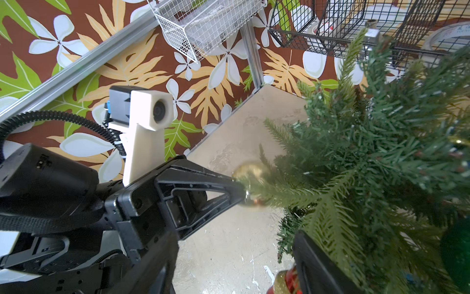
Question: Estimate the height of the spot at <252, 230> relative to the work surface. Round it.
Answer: 0.00 m.

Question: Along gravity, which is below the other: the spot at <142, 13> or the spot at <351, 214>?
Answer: The spot at <351, 214>.

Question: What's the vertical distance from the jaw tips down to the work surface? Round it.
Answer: 0.38 m.

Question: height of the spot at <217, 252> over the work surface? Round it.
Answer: 0.00 m.

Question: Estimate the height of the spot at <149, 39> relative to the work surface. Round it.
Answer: 0.36 m.

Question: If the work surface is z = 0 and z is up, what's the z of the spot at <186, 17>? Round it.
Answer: 0.36 m.

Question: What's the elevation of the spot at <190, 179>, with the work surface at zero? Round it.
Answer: 0.37 m.

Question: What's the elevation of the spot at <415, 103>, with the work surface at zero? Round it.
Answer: 0.35 m.

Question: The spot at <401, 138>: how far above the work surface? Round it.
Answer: 0.34 m.

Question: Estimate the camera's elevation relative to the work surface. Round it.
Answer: 0.48 m.

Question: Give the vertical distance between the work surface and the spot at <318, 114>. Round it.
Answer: 0.37 m.

